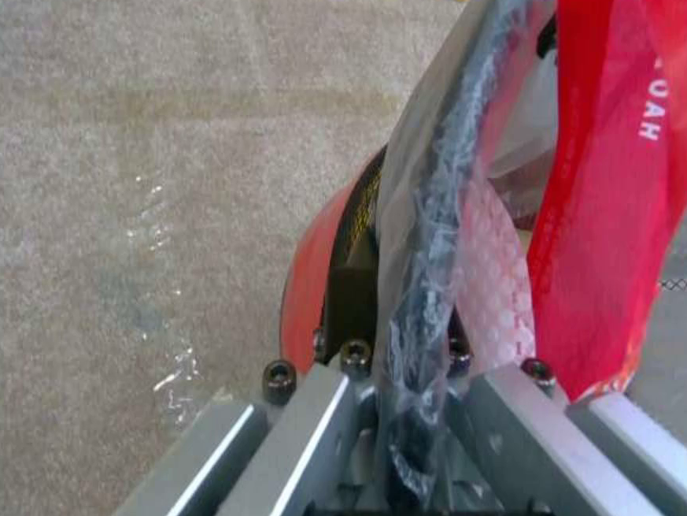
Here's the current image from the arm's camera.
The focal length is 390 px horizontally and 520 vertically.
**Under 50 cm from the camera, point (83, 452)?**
Yes.

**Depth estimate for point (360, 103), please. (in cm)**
65.6

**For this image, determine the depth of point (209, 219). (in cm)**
46.6

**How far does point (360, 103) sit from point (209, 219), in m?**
0.315

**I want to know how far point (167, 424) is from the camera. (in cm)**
36.6

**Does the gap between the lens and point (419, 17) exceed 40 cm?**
Yes.

